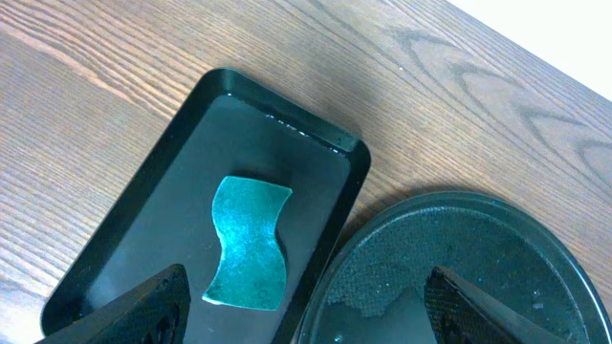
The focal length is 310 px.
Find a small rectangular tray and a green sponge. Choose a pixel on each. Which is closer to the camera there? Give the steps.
Small rectangular tray: pixel (241, 133), depth: about 33.4 cm
Green sponge: pixel (250, 281), depth: about 27.4 cm
Comparison: 27.4 < 33.4
Closer to the camera: green sponge
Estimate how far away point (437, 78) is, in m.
0.40
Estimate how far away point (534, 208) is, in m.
0.39
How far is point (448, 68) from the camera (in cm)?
40.8
